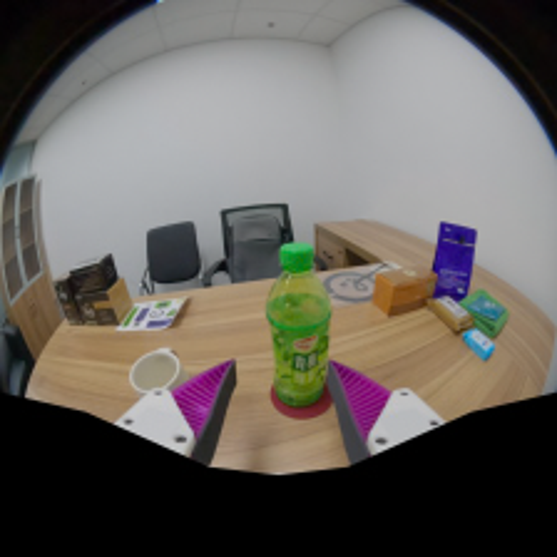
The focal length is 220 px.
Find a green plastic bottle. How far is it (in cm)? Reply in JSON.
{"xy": [299, 326], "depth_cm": 18.0}
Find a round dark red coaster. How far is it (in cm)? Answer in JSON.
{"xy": [302, 411], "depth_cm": 23.9}
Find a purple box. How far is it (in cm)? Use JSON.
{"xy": [456, 259], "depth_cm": 40.0}
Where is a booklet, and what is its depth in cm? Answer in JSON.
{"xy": [152, 314], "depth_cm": 47.4}
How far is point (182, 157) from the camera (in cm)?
132.0
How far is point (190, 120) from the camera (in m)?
1.212
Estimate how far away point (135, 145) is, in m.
1.167
